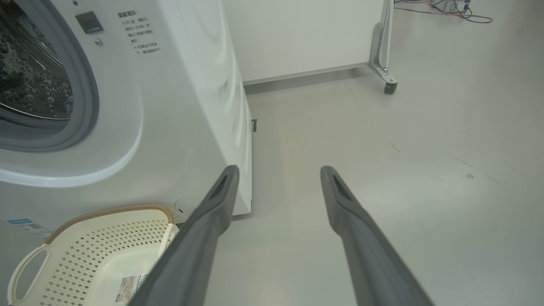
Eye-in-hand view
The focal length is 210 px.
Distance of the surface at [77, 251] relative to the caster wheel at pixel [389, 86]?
104.4 cm.
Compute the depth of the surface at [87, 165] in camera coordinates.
35.8 cm.
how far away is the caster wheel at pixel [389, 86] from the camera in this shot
79.1 cm.
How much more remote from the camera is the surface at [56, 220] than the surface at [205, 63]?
12.0 cm.
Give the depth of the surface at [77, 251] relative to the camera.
42.6 cm.
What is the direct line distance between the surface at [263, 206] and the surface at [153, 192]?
25.2 cm.
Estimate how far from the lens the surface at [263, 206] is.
53.0 cm.
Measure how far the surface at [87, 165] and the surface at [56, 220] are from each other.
21.4 cm.
